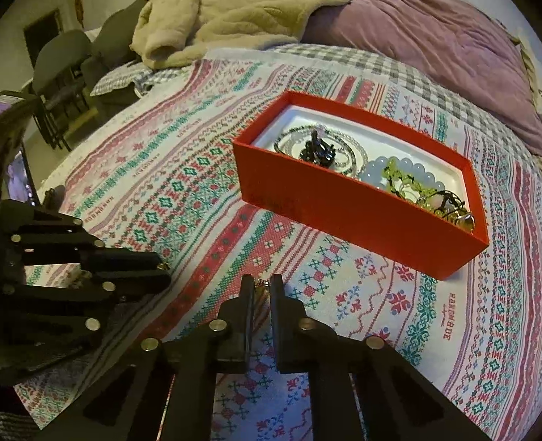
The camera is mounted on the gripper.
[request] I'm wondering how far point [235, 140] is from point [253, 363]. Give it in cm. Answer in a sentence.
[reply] Point [253, 363] and point [235, 140] are 15.3 cm apart.
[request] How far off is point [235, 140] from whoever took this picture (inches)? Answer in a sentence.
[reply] Looking through the camera, point [235, 140] is about 5.9 in away.
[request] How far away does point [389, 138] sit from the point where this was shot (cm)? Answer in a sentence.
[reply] Seen from the camera, point [389, 138] lies at a depth of 18.0 cm.
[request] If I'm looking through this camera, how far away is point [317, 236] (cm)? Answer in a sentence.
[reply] From the viewpoint of this photo, point [317, 236] is 17.3 cm away.
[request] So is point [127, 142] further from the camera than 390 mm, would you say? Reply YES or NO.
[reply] NO
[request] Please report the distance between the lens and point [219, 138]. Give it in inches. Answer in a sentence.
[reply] Point [219, 138] appears at a camera distance of 9.7 in.
